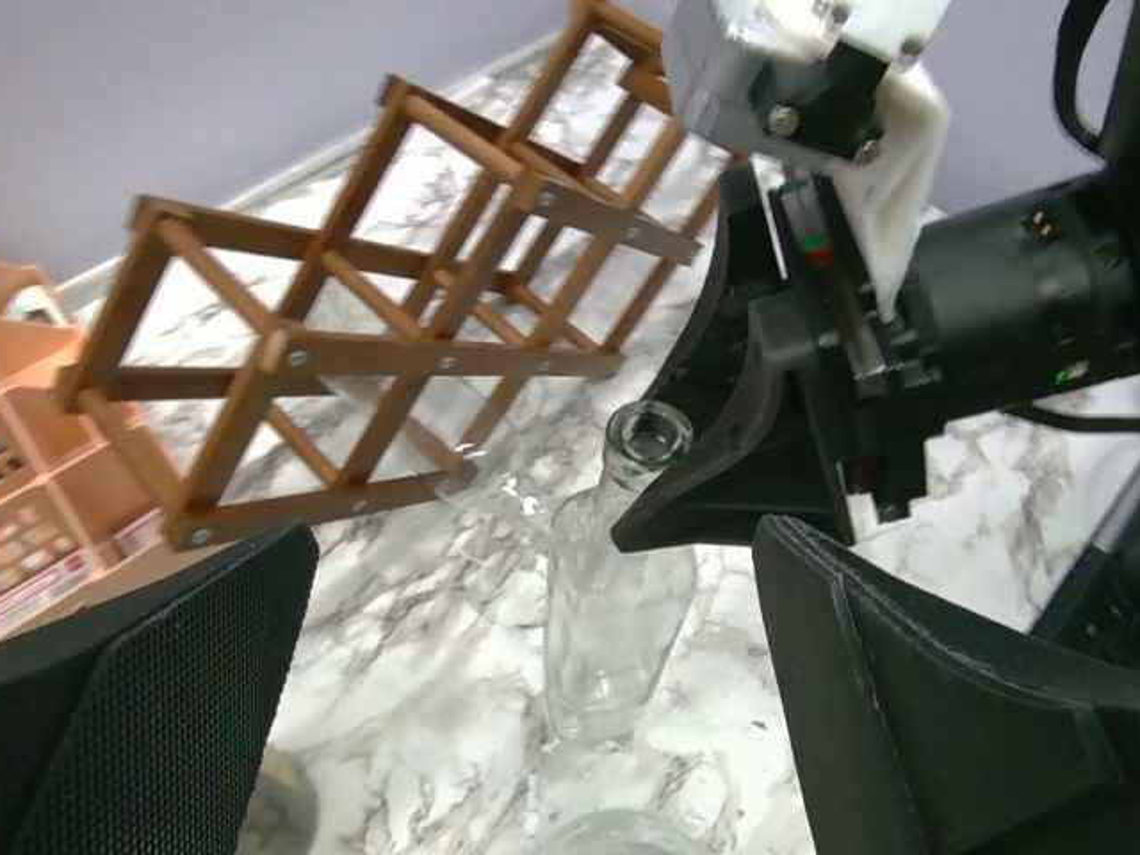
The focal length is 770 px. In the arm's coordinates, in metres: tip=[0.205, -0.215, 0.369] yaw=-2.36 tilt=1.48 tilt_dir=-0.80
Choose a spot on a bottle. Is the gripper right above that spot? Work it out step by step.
Bottle: at (618, 588)
Spot straight below the gripper: (530, 826)
Error right in the picture ≈ 0.034 m
Error up in the picture ≈ 0.055 m
Picture right, in the arm's axes = (cos(yaw), sin(yaw)) = (cos(-2.36), sin(-2.36)) = (-0.710, -0.704)
Picture up, in the arm's axes = (-sin(yaw), cos(yaw)) = (0.704, -0.710)
Move = error right * picture right + error up * picture up = 0.034 * (-0.710, -0.704) + 0.055 * (0.704, -0.710) = (0.015, -0.063) m
Goal = tip + move = (0.205, -0.215) + (0.015, -0.063) = (0.220, -0.278) m
Distance to move = sqrt(0.015^2 + (-0.063)^2) = 0.065 m
Lined up (within 0.02 m)? 0.065 >= 0.02, so no
